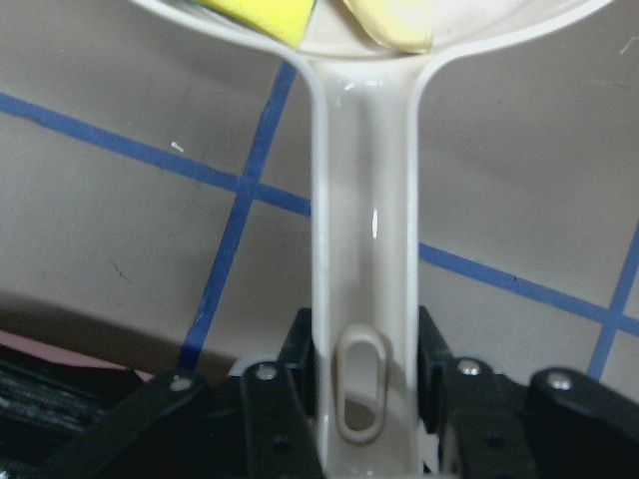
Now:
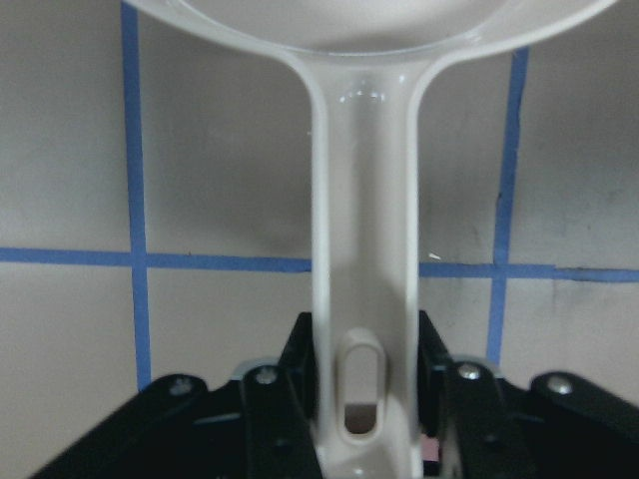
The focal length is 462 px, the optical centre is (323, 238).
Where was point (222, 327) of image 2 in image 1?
out of view
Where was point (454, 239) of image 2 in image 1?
[207, 137]
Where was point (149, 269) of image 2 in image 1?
out of view
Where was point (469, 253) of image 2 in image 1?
[219, 158]
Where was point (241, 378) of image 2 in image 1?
on the gripper
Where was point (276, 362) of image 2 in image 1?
on the gripper
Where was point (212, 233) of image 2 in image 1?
out of view
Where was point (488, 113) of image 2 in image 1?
hidden
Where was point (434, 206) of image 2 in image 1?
[197, 96]
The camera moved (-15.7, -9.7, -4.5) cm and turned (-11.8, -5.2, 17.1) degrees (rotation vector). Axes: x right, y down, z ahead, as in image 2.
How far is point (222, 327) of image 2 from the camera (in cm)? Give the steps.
Match in image 1: out of view, so can't triangulate
Depth by eye ≈ 31.6 cm
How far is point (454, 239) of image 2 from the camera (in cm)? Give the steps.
Match in image 1: (207, 137)
Lens distortion: small
Corrected for the turn = (207, 137) rotated by (11.8, 5.2, -17.1) degrees = (205, 71)
Disparity in x = 205 − 454 = -249 px
Pixels from centre = 205 − 323 = -118 px
Depth = (focal length × move right − pixels from centre × move ahead) / disparity = (462 × (-15.7) − (-118) × (-4.5)) / (-249) = (-7253.4 − 531) / (-249) = -7784.4 / (-249) = 31.3 cm
